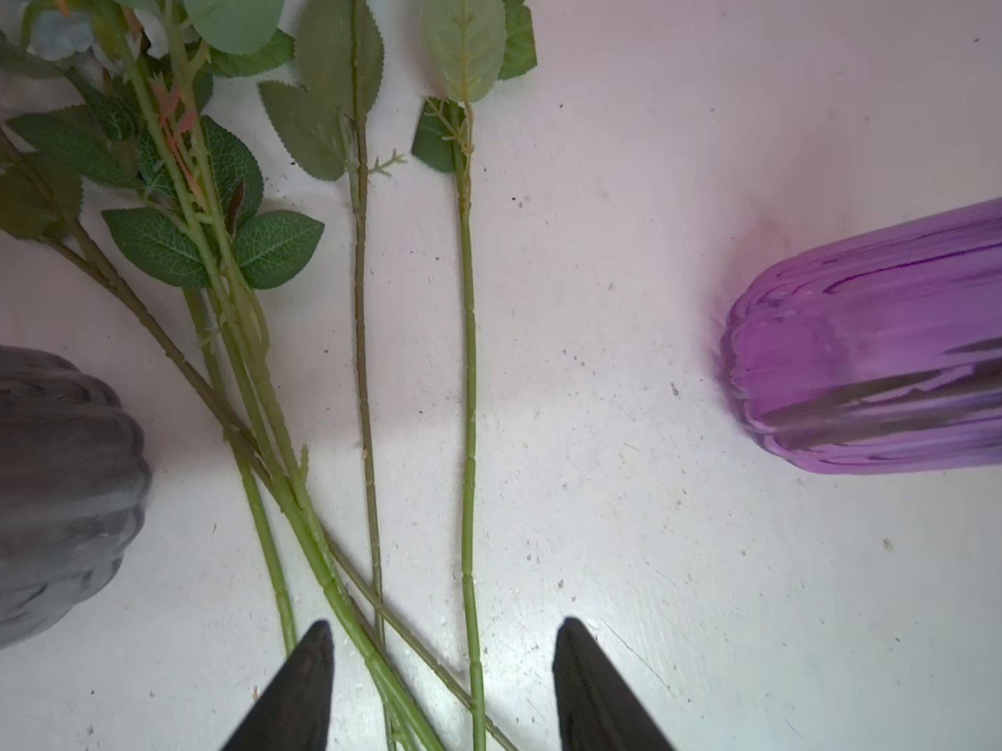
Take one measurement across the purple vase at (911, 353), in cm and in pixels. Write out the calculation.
True span ≈ 9.4 cm
Edge pixels: (899, 225), (922, 469)
Span in pixels = √((922 - 899)² + (469 - 225)²) = 245 px
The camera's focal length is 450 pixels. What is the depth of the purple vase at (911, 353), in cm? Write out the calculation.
Depth = focal length · true span / span in pixels = 450 · 9.4 / 245 = 17.3 cm
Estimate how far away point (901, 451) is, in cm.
18.7
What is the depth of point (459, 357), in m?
0.23
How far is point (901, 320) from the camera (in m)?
0.17
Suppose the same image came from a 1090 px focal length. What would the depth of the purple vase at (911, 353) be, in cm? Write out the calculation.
Depth = focal length · true span / span in pixels = 1090 · 9.4 / 245 = 41.8 cm
